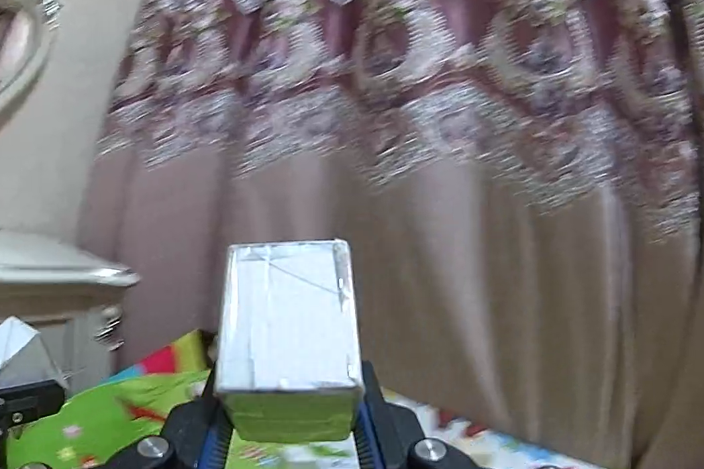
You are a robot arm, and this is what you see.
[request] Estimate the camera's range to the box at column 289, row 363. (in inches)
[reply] 4 inches
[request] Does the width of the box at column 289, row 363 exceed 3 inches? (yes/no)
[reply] no
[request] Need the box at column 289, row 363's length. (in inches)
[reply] 2 inches
